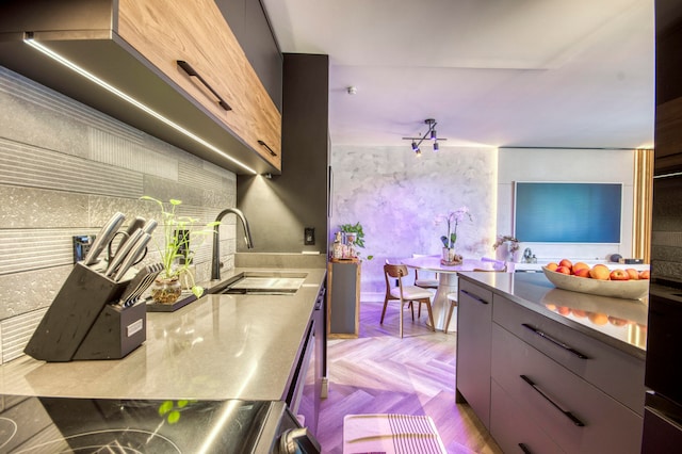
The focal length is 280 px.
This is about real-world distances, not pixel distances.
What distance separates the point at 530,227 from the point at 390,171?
2507 mm

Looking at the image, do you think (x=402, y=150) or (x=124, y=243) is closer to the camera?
(x=124, y=243)

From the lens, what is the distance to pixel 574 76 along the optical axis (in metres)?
2.46

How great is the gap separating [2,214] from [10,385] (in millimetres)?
379

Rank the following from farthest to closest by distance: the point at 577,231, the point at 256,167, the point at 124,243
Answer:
the point at 577,231 > the point at 256,167 > the point at 124,243

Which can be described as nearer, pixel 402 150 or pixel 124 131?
pixel 124 131

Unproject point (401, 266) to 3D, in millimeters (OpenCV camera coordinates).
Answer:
(675, 448, 3180)

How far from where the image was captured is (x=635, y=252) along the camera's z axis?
4.75 metres

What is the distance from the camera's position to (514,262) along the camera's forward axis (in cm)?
441

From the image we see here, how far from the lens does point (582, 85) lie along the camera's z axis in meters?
2.63

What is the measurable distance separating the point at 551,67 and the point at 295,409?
9.62 ft

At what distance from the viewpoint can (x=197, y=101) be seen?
0.85m

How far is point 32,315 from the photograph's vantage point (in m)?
0.72

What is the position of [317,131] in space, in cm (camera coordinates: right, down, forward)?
(-19, -74, 219)

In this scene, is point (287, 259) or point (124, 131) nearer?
point (124, 131)

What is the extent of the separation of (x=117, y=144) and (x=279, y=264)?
1.25 meters

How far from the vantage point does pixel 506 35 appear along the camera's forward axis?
6.05 feet

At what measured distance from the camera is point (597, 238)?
4730 millimetres

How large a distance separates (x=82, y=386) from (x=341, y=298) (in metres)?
2.62

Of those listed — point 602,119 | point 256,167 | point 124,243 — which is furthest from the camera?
point 602,119

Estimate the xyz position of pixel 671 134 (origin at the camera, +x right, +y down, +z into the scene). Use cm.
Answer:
(76, -21, 65)

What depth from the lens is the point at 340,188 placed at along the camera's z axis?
481cm

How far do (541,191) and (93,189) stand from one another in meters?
5.64
